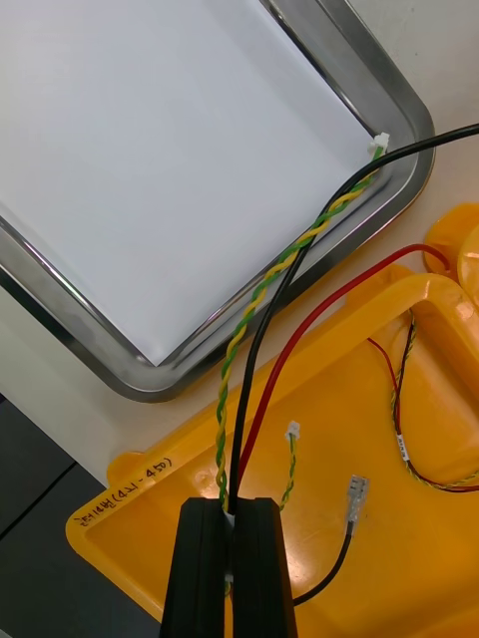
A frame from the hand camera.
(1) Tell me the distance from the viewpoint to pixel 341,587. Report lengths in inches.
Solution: around 14.0 in
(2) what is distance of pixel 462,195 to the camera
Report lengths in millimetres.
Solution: around 248 mm
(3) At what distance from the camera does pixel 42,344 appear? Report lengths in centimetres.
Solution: around 30.6 cm
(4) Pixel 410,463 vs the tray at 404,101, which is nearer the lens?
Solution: the tray at 404,101
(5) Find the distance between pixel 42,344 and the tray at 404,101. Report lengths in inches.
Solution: around 11.5 in
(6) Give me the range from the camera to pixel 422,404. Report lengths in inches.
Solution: around 11.5 in
